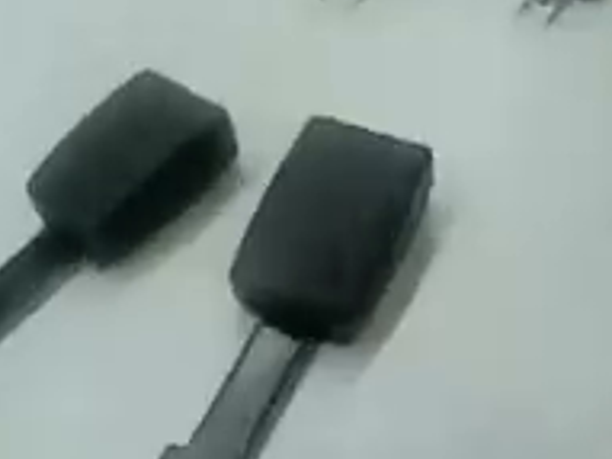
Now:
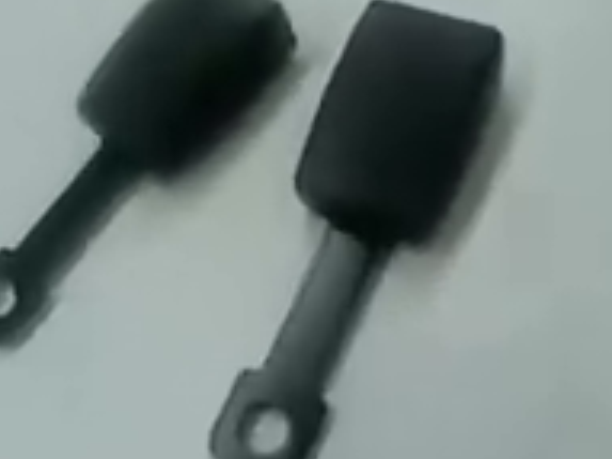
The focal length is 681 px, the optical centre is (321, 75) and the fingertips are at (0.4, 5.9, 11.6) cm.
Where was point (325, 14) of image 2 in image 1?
[268, 126]
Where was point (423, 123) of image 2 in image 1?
[354, 230]
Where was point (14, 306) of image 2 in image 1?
out of view
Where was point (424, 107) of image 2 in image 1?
[356, 216]
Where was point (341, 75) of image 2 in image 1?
[279, 183]
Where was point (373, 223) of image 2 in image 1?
[301, 320]
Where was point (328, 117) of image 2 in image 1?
[264, 220]
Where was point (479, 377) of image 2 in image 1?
out of view
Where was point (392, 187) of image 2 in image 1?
[322, 287]
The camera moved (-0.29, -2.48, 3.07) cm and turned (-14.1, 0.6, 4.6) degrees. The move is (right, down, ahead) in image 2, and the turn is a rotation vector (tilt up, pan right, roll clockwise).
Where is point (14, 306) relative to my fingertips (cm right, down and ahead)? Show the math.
In image 1: out of view, so can't triangulate
Depth by eye ≈ 20.2 cm
Right of the camera ≈ -10.3 cm
Down from the camera ≈ 7.7 cm
Offset = (right, down, depth) − fingertips = (-10.3, 7.7, 20.2) − (0.4, 5.9, 11.6) = (-10.7, 1.8, 8.6) cm
Between the fingers? no
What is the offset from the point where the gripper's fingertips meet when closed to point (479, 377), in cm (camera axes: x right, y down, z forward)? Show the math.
In image 1: out of view, so can't triangulate
Depth by eye ≈ 17.8 cm
Right of the camera ≈ 4.5 cm
Down from the camera ≈ 8.6 cm
Offset = (right, down, depth) − fingertips = (4.5, 8.6, 17.8) − (0.4, 5.9, 11.6) = (4.1, 2.7, 6.2) cm
Between the fingers? no
